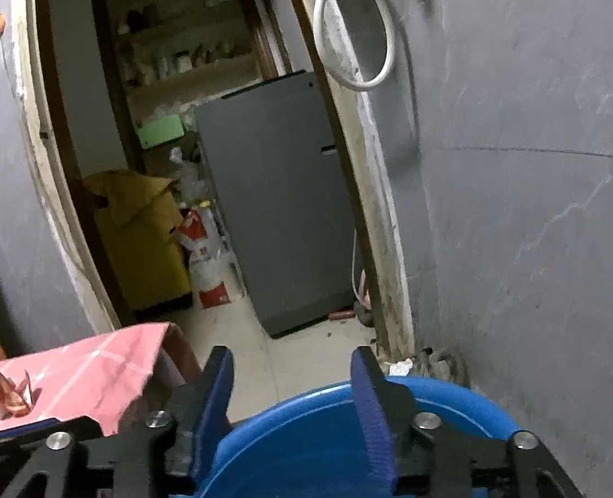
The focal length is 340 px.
Between the white hose at pixel x=351, y=25 and the grey appliance at pixel x=285, y=197, the nearer to the camera turns out to be the white hose.
The distance from the camera to the surface at x=382, y=75 comes out to 0.605 m.
The z-distance from the camera to the open doorway at pixel x=180, y=119 is 1.647 m.
From the lens, the surface at x=514, y=287 is about 0.534 m away.
Measured from the camera, the surface at x=353, y=8 is 0.618 m away.
distance from the grey appliance at pixel x=285, y=197 to the white hose at pixel x=351, y=25 is roughly 0.587 m
The camera is separated from the surface at x=259, y=154 by 1.036 m.
